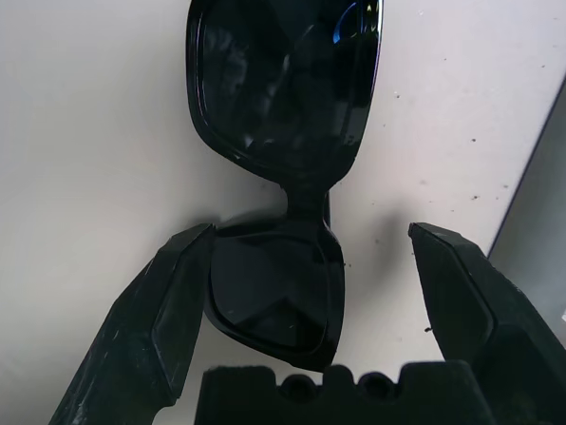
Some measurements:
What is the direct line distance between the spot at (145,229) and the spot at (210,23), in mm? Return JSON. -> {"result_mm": 73}
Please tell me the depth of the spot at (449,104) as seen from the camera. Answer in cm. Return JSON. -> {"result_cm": 13.5}
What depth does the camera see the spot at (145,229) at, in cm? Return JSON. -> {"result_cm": 13.4}
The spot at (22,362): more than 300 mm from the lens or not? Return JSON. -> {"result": false}
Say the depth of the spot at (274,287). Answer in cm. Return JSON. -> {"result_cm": 13.9}
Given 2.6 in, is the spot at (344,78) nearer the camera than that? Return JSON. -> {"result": false}
